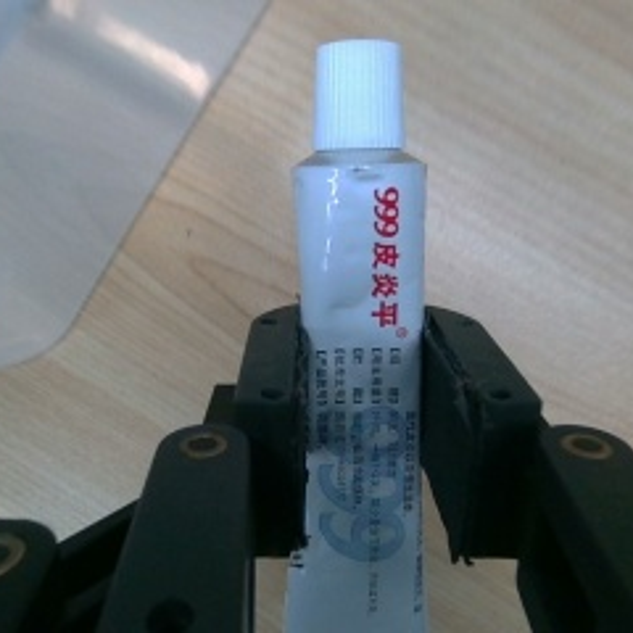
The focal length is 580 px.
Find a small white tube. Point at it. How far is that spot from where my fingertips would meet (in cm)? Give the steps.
Where the fingertips would meet: at (358, 349), depth: about 11.2 cm
Small white tube: at (354, 592), depth: about 9.8 cm
Ahead = object depth - fingertip depth = 9.8 - 11.2 = -1.4 cm
Right of the fingertips: about -0.2 cm
Down from the fingertips: about 4.1 cm
Distance = sqrt(ahead^2 + right^2 + down^2) = sqrt((-1.4)^2 + (-0.2)^2 + 4.1^2) = 4.3 cm
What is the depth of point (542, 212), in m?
0.161
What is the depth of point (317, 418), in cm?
9.7
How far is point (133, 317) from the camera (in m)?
0.168
